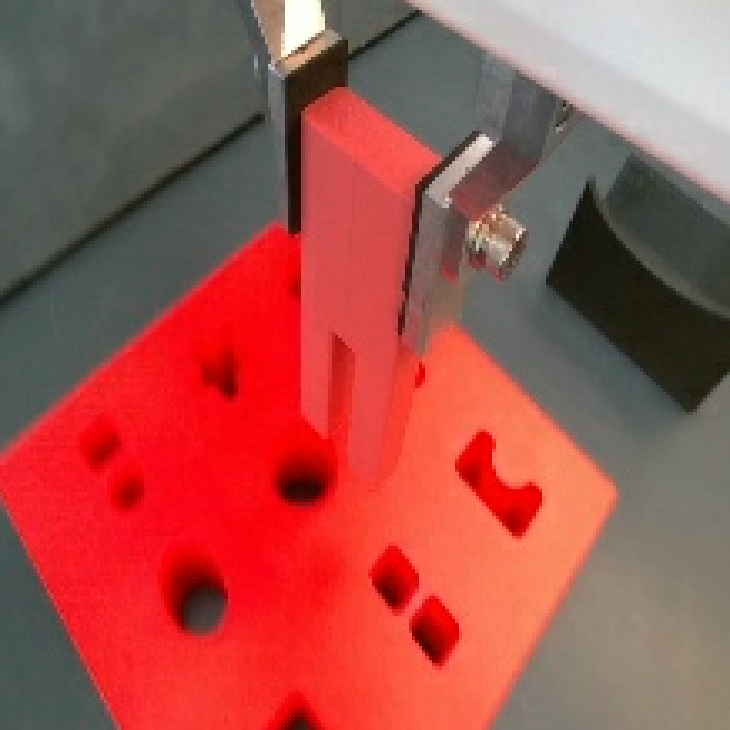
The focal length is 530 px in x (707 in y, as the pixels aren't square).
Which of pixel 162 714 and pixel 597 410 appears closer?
pixel 162 714

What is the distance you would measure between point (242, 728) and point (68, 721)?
0.343ft

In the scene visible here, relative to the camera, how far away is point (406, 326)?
0.132 meters

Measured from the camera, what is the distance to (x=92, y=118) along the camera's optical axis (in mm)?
368

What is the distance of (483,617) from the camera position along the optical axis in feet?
0.799

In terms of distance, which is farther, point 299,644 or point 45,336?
point 45,336

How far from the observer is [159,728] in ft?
0.686

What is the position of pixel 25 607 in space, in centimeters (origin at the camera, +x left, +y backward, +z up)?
(18.2, -26.8, -9.8)

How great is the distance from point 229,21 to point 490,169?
387 mm

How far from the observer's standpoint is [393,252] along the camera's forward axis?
0.126m

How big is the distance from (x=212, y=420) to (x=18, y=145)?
0.719ft

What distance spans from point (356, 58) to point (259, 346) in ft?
0.990

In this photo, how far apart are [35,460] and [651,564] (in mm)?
343

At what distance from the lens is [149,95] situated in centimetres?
38.9

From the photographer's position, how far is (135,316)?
1.158 ft

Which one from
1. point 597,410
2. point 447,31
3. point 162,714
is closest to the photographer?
point 162,714

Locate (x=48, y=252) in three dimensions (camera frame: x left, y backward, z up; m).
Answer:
(0.226, -0.359, 0.060)

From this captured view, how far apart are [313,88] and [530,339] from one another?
0.928ft

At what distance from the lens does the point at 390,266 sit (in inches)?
5.07

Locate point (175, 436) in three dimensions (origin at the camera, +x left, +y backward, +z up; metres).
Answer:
(0.098, -0.265, -0.028)

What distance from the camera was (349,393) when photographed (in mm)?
192

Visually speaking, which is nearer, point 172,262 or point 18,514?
point 18,514

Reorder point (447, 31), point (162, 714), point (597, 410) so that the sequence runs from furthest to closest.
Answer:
1. point (447, 31)
2. point (597, 410)
3. point (162, 714)
